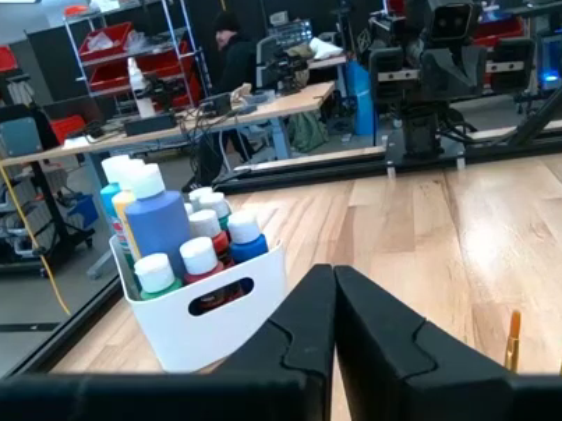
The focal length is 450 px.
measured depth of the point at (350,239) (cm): 55.2
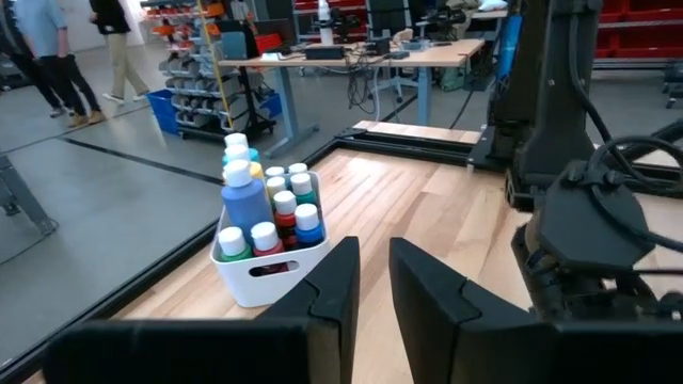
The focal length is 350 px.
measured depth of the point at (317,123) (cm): 353.3
